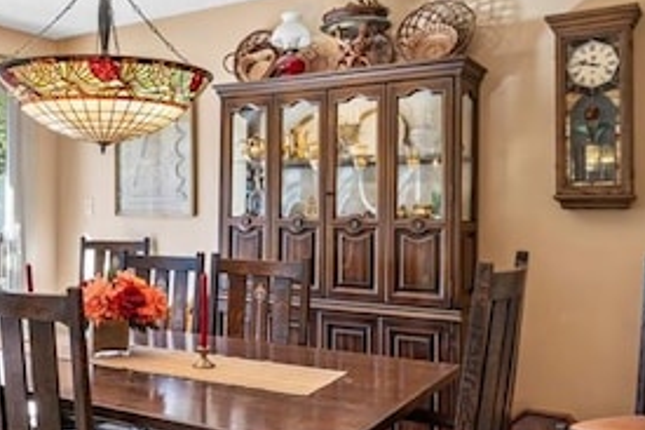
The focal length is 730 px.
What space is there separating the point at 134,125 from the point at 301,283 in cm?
94

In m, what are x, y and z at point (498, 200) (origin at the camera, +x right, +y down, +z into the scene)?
(0.77, -0.07, 3.58)

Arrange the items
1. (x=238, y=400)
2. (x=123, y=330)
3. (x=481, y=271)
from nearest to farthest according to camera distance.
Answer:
(x=481, y=271) < (x=238, y=400) < (x=123, y=330)

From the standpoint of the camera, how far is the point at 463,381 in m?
1.75

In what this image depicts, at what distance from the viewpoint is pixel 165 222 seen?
4.48 meters

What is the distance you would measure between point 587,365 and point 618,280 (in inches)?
15.2

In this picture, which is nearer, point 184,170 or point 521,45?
point 521,45

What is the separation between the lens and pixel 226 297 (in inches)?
122

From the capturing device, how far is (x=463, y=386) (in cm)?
174

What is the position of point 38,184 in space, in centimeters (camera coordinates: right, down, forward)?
(-194, -21, 472)

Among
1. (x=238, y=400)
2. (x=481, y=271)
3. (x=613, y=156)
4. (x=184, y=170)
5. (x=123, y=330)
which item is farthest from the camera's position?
(x=184, y=170)

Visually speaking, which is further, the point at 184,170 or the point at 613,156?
the point at 184,170

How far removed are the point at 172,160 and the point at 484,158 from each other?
6.02ft

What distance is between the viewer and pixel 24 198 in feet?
15.0

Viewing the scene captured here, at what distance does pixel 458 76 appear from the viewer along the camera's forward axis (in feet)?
11.0

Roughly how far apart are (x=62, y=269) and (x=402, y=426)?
2.69 meters

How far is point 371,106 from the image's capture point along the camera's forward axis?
11.6ft

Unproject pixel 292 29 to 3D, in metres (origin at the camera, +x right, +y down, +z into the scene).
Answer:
(-0.18, -0.97, 3.86)

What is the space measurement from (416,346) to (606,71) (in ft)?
4.54

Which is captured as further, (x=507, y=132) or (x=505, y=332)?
(x=507, y=132)

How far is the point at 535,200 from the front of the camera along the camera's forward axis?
3516mm

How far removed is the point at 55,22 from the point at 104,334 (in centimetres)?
254

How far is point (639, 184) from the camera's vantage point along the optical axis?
10.9 feet
